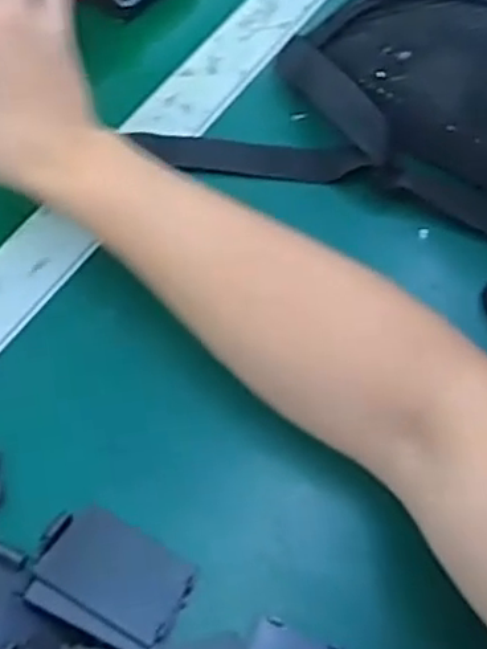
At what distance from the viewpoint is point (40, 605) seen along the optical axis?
0.346 m

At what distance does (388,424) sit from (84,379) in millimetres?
148

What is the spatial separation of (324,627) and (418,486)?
0.077m

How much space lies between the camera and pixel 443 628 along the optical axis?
1.250 feet

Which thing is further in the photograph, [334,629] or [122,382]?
[122,382]

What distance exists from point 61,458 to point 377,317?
0.526 ft

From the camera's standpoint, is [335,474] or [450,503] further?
[335,474]

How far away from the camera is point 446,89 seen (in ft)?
1.689

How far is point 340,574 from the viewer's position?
391mm

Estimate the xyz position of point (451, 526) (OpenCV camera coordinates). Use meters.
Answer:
(0.082, 0.080, 0.342)

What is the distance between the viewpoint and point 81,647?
340 mm

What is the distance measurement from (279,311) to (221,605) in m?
0.135

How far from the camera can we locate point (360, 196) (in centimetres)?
49.6

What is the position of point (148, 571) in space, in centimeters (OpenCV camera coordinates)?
(-4.2, 11.1, 37.4)

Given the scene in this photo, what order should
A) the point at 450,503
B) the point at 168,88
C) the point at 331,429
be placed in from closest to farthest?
1. the point at 450,503
2. the point at 331,429
3. the point at 168,88

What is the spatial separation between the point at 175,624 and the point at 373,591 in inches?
3.63

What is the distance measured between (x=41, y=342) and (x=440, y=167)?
0.249 m

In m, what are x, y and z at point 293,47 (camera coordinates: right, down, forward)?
(0.030, -0.170, 0.529)

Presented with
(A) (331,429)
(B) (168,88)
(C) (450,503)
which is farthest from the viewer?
(B) (168,88)

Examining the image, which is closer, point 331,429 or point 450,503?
point 450,503

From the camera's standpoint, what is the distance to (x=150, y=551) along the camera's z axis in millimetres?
381

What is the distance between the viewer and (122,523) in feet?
1.266

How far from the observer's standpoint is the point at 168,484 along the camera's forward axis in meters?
0.403
